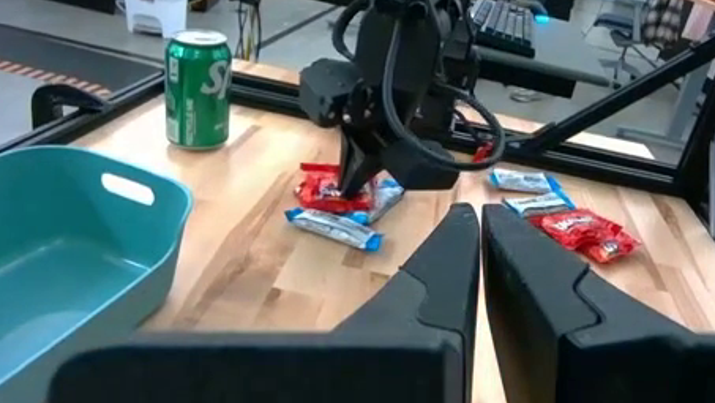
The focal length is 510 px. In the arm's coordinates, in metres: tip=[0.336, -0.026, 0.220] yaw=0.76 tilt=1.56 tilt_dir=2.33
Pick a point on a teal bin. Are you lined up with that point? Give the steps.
Teal bin: at (56, 223)
Where the gripper would land if it went straight down: below the picture
Error right in the picture ≈ -0.262 m
Error up in the picture ≈ 0.238 m
Picture right, in the arm's axes = (cos(yaw), sin(yaw)) = (cos(0.76), sin(0.76)) = (0.725, 0.689)
Picture up, in the arm's axes = (-sin(yaw), cos(yaw)) = (-0.689, 0.725)
Move = error right × picture right + error up × picture up = -0.262 × (0.725, 0.689) + 0.238 × (-0.689, 0.725) = (-0.354, -0.008) m
New position = tip + move = (0.336, -0.026) + (-0.354, -0.008) = (-0.018, -0.034) m
Length of the move = √((-0.354)² + (-0.008)²) = 0.354 m
Lined up (within 0.02 m)? 0.354 ≥ 0.02, so no
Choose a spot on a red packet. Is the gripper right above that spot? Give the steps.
Red packet: at (319, 195)
Where the gripper would land if it went straight down: below the picture
Error right in the picture ≈ -0.086 m
Error up in the picture ≈ 0.356 m
Picture right, in the arm's axes = (cos(yaw), sin(yaw)) = (cos(0.76), sin(0.76)) = (0.725, 0.689)
Picture up, in the arm's axes = (-sin(yaw), cos(yaw)) = (-0.689, 0.725)
Move = error right × picture right + error up × picture up = -0.086 × (0.725, 0.689) + 0.356 × (-0.689, 0.725) = (-0.308, 0.199) m
New position = tip + move = (0.336, -0.026) + (-0.308, 0.199) = (0.028, 0.173) m
Length of the move = √((-0.308)² + 0.199²) = 0.367 m
Lined up (within 0.02 m)? 0.367 ≥ 0.02, so no
